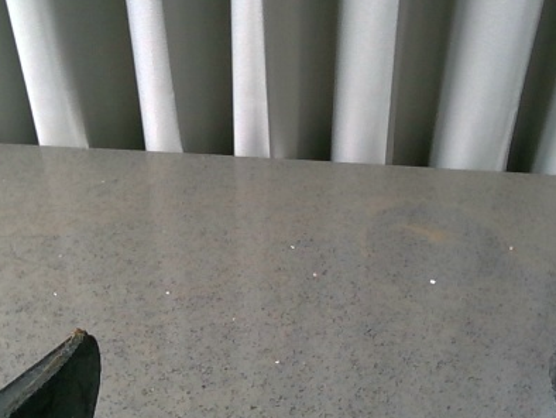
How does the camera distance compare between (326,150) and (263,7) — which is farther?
(326,150)

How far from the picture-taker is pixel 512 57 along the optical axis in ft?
2.127

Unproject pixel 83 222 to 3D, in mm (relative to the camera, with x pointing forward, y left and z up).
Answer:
(609, 211, -15)

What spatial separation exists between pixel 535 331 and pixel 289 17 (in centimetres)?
41.9

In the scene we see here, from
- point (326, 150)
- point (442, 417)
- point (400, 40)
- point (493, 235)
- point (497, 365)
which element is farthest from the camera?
point (326, 150)

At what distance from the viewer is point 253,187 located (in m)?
0.690

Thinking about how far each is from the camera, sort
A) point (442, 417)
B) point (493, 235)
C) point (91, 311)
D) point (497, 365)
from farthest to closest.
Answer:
point (493, 235) → point (91, 311) → point (497, 365) → point (442, 417)

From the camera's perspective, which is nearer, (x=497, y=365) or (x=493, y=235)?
(x=497, y=365)

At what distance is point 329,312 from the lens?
18.97 inches

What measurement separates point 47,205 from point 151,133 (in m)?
0.181

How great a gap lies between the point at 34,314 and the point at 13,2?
1.310ft

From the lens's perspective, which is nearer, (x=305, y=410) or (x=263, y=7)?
(x=305, y=410)

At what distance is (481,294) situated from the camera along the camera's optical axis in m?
0.509

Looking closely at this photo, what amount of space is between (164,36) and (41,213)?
0.250m

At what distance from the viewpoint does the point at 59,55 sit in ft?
2.263

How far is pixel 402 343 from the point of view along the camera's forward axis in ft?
1.478

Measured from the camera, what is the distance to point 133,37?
68.8cm

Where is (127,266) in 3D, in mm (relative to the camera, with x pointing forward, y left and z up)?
(538, 144, -55)

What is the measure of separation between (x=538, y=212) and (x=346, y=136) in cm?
24.9

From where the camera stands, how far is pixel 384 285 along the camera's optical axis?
51.8 centimetres

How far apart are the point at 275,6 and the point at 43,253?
363mm

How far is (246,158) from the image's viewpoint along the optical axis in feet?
2.515

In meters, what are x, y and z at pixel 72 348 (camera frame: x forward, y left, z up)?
(0.090, 0.033, -0.023)
